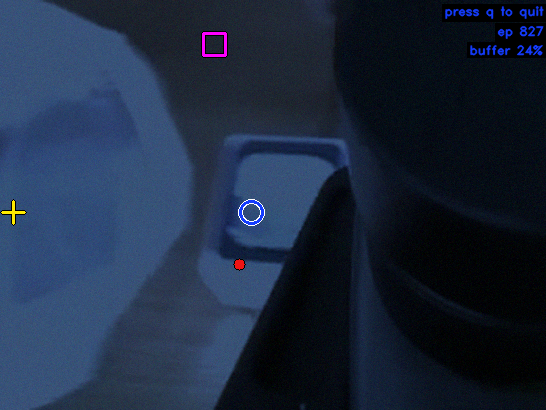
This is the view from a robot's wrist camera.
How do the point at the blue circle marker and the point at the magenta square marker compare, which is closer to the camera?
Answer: the point at the blue circle marker
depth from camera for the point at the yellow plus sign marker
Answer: approximately 0.637 m
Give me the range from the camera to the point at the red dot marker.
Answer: approximately 0.480 m
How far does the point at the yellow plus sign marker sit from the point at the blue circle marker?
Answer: approximately 0.248 m
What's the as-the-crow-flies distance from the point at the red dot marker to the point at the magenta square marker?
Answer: approximately 0.268 m
